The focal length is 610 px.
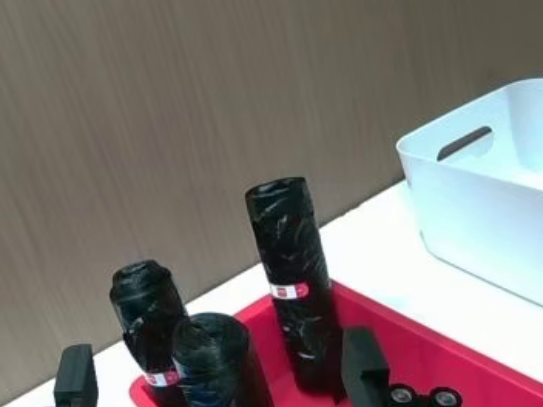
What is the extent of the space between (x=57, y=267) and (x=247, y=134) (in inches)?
9.24

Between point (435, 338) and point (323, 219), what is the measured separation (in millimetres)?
321

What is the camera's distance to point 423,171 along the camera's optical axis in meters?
0.557

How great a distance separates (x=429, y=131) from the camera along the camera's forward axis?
2.000 feet

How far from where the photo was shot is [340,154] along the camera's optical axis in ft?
2.351

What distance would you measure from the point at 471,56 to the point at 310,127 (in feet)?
0.842

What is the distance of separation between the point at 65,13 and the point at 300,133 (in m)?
0.286

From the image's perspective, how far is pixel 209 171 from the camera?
2.055 feet

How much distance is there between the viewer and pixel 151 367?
396 millimetres

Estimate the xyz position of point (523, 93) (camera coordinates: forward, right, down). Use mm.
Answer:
(652, 257, -114)

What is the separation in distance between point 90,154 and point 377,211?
342mm

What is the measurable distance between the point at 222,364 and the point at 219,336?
0.55 inches

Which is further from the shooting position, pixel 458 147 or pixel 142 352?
pixel 458 147

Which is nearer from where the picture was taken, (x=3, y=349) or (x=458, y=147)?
(x=3, y=349)

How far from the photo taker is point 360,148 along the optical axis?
2.396 feet

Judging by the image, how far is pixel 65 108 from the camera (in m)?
0.528

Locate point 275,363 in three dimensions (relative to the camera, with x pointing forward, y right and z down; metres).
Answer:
(0.505, 0.002, 0.128)

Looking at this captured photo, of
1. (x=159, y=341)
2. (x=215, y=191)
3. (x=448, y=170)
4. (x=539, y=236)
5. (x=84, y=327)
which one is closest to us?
(x=159, y=341)

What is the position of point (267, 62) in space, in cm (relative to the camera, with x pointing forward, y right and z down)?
(63.2, -0.4, -14.8)

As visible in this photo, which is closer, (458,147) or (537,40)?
(458,147)

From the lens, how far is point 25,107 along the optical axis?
1.666 feet

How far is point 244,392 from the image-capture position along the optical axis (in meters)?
0.312

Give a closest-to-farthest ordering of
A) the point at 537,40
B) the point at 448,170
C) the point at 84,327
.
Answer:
1. the point at 448,170
2. the point at 84,327
3. the point at 537,40
